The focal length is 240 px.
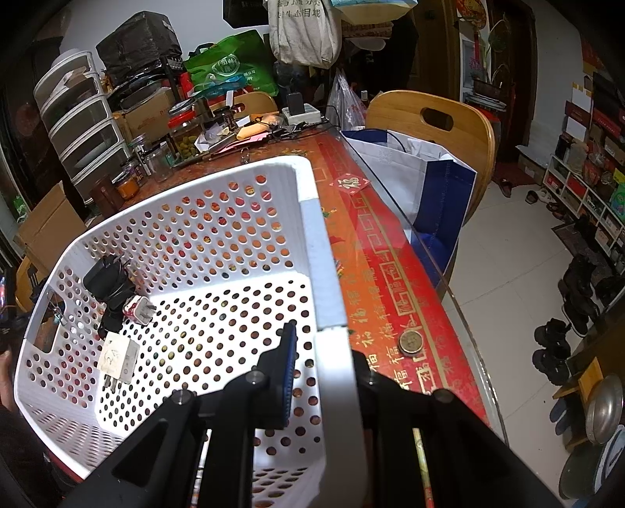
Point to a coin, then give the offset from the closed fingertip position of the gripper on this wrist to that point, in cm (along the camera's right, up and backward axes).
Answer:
[410, 342], offset (8.6, -2.7, -5.7)

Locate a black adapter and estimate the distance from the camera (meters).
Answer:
(106, 281), 0.195 meters

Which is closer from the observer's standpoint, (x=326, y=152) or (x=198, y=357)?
(x=198, y=357)

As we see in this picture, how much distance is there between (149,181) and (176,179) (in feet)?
0.597

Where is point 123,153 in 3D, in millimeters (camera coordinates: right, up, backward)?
(-630, 388, -556)

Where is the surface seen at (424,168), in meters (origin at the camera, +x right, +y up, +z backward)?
(0.226, 0.198, -0.406)

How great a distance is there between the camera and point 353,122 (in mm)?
708

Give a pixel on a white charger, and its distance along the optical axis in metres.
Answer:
(117,358), 0.184 metres

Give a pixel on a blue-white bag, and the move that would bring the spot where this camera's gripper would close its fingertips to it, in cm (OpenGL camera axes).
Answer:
(422, 184), offset (23.0, 20.8, -30.1)

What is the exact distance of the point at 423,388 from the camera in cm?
16.2

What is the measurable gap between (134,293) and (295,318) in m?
0.215

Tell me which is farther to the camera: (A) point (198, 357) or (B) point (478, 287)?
(B) point (478, 287)

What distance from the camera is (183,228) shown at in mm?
201

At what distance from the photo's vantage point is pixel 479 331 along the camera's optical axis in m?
0.883

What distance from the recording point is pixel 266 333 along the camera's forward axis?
20.6 centimetres

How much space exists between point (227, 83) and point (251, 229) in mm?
1056

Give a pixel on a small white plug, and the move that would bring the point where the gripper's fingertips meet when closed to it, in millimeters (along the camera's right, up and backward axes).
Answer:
(137, 309), offset (-196, -10, -88)

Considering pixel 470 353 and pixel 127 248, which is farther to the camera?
pixel 127 248

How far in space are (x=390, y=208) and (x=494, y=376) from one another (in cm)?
98.4

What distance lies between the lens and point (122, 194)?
536 mm

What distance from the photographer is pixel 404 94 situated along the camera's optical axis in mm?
477

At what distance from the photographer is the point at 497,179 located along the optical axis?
158.0cm
